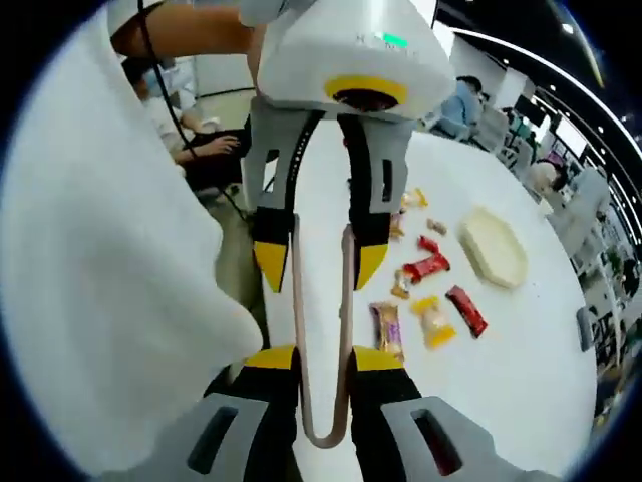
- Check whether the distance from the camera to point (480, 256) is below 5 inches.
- No
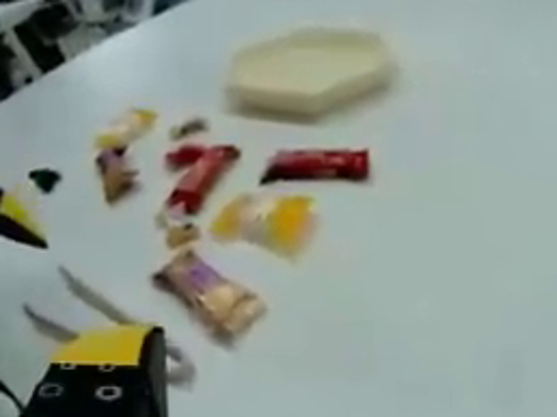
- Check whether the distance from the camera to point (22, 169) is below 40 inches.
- Yes
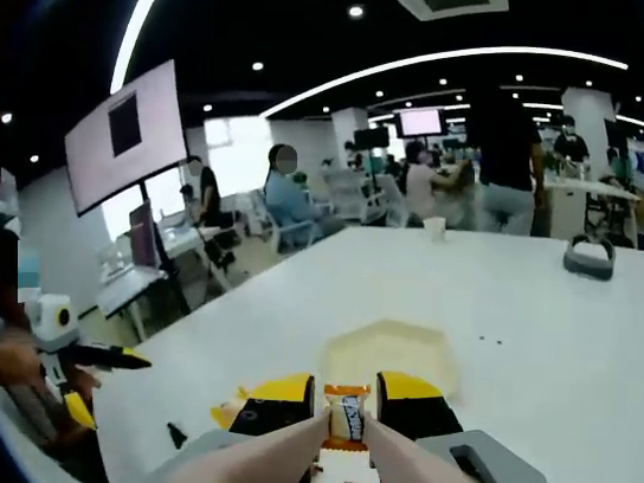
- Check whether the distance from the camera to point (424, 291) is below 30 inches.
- Yes
